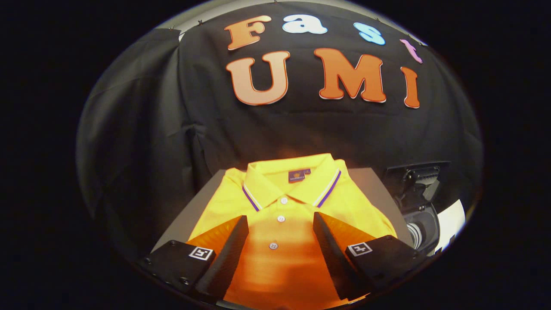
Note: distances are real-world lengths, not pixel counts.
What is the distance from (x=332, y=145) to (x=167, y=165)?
2.679 feet

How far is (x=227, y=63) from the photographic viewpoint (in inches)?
20.04

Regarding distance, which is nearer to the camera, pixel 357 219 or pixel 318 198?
pixel 357 219

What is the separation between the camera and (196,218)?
20.1 cm

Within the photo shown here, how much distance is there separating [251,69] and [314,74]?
11.82 inches

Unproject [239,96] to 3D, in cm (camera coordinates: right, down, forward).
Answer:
(-20.1, -35.0, 60.9)

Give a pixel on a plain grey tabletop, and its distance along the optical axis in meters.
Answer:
(195, 207), 0.232 meters

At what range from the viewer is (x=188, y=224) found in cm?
18.5

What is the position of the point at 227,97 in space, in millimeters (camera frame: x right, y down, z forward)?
(-266, -357, 617)

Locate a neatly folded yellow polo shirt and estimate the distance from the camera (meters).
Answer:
(284, 202), 0.208 meters

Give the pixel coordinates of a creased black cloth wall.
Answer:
(172, 120)

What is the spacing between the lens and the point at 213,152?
2.370 feet

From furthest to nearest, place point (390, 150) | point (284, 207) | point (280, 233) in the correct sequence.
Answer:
point (390, 150), point (284, 207), point (280, 233)

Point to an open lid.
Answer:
(415, 189)

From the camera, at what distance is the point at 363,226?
146mm

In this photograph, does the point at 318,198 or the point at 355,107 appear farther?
the point at 355,107

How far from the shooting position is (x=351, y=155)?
0.703 metres

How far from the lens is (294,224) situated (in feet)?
0.554

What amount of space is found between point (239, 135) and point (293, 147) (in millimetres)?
298

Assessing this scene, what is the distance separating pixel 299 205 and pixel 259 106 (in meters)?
0.583

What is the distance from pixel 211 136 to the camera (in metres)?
0.690
